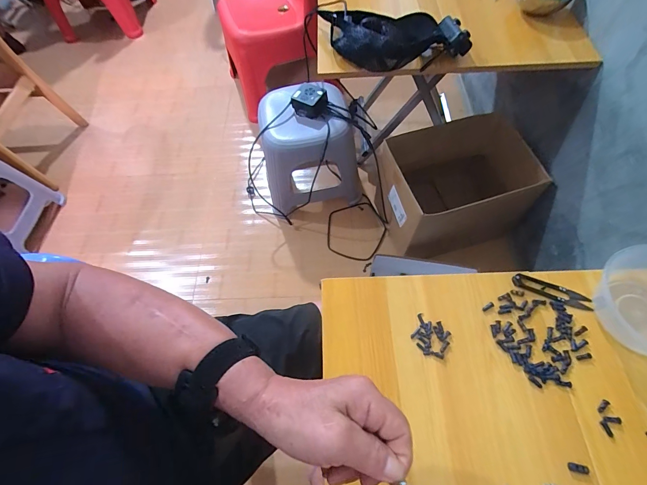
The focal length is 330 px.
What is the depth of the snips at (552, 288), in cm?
44.7
